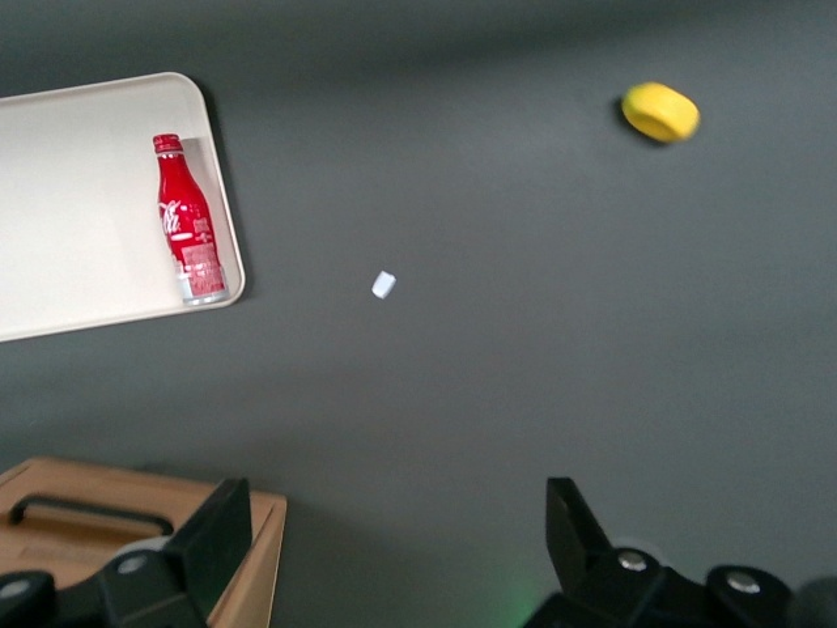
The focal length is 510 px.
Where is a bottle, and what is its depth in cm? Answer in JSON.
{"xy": [190, 223], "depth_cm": 56.1}
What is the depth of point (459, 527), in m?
0.694
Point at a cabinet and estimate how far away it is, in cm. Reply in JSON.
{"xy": [130, 527], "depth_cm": 55.0}
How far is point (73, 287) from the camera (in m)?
0.608
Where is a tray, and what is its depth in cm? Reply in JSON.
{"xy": [77, 208], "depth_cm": 58.9}
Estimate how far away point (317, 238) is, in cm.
60.7
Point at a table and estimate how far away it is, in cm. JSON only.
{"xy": [522, 391], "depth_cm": 65.6}
